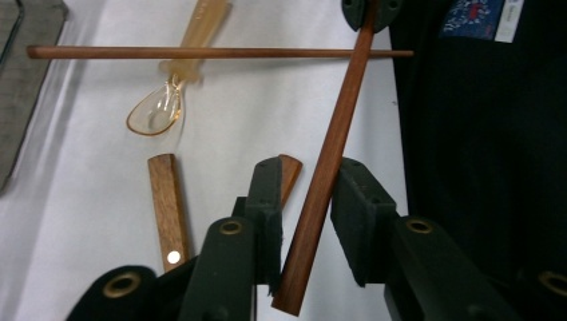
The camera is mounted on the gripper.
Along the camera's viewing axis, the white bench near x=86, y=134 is 19 centimetres out.
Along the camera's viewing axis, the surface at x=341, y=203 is 9 centimetres out.
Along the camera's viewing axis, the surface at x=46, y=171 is 18 centimetres out.
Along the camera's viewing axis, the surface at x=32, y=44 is 19 centimetres out.
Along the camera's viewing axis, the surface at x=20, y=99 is 18 centimetres out.
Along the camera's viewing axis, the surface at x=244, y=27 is 22 centimetres out.
